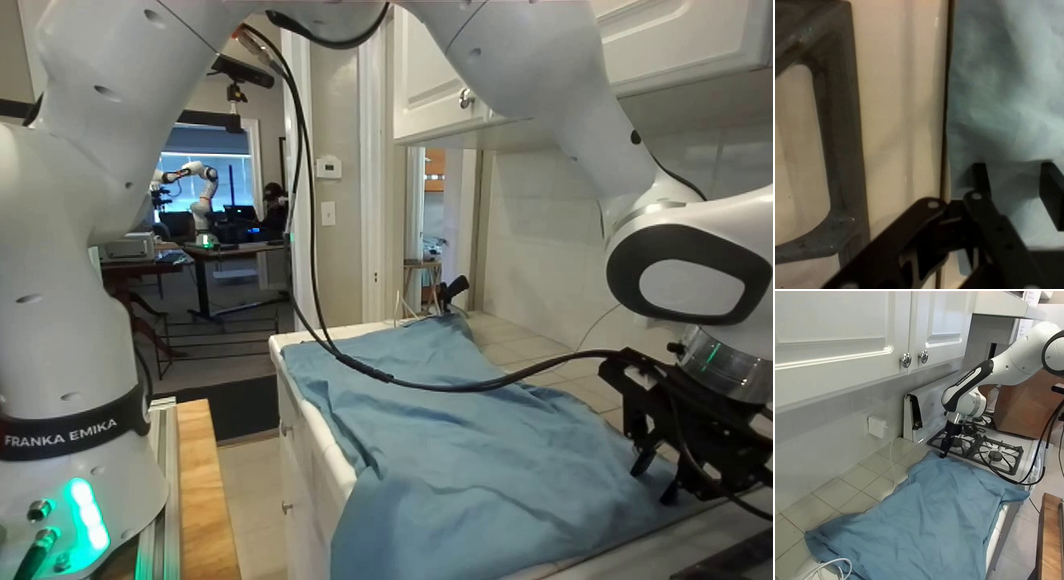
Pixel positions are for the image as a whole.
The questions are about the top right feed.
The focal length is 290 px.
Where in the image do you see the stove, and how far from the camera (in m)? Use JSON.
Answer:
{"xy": [892, 120], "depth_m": 0.159}

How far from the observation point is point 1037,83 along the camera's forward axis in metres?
0.15

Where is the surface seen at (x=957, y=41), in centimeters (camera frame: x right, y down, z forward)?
(1.8, -4.8, 13.6)

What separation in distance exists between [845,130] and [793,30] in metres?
0.05

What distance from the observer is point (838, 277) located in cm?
8.7

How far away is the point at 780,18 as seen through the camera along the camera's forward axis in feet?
0.41

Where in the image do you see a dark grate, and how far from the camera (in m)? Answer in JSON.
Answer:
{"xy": [842, 140], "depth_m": 0.157}

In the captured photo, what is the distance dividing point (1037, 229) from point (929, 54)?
13.1cm

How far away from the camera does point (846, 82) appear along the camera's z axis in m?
0.14

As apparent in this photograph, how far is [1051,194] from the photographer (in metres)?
0.14

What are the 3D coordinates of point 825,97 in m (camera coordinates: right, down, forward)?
(-0.044, -0.022, 0.148)

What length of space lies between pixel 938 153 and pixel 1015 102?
0.170ft

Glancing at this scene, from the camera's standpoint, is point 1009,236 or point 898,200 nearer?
point 1009,236

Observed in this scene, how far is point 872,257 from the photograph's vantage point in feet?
0.30

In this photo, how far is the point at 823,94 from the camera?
0.483ft

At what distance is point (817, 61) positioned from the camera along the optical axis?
137 millimetres

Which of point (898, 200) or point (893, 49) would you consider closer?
point (893, 49)

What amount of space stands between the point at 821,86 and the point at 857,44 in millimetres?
26

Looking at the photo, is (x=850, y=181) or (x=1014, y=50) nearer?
(x=1014, y=50)
